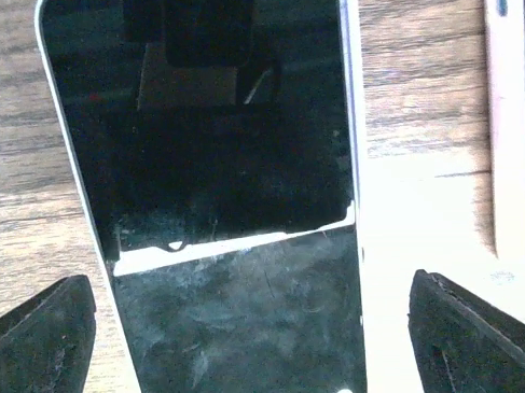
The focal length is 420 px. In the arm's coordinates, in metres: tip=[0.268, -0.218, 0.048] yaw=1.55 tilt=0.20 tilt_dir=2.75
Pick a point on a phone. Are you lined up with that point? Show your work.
Phone: at (205, 70)
Where the gripper would land: (245, 256)
Offset right in the picture ≈ -0.009 m
Offset up in the picture ≈ 0.050 m
Picture right, in the arm's axes = (cos(yaw), sin(yaw)) = (cos(1.55), sin(1.55)) = (0.021, 1.000)
Picture up, in the arm's axes = (-sin(yaw), cos(yaw)) = (-1.000, 0.021)
Move = offset right × picture right + offset up × picture up = -0.009 × (0.021, 1.000) + 0.050 × (-1.000, 0.021) = (-0.050, -0.008) m
Target = tip + move = (0.268, -0.218) + (-0.050, -0.008) = (0.218, -0.226) m
Distance to move = √((-0.050)² + (-0.008)²) = 0.051 m
Lined up (within 0.02 m)? 0.051 ≥ 0.02, so no
